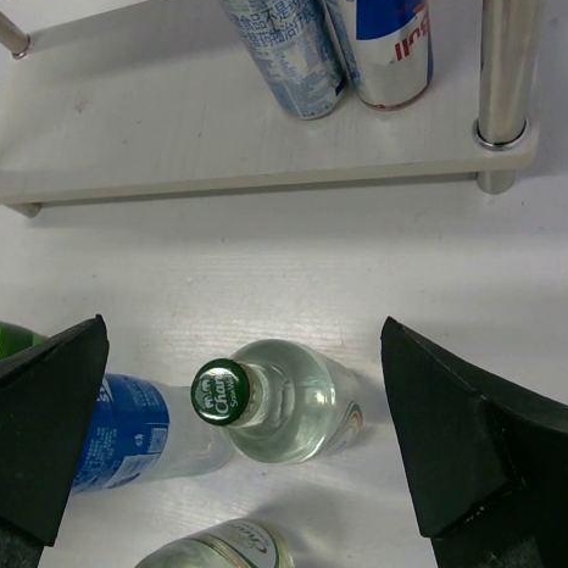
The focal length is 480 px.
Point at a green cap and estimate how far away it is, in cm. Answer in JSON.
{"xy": [220, 385], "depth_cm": 19.5}
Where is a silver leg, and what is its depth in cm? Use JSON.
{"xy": [512, 14], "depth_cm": 19.4}
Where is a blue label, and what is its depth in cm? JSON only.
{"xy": [124, 440], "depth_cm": 24.5}
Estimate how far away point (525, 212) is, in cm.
32.8
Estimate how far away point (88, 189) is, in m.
0.409
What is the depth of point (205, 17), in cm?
41.4
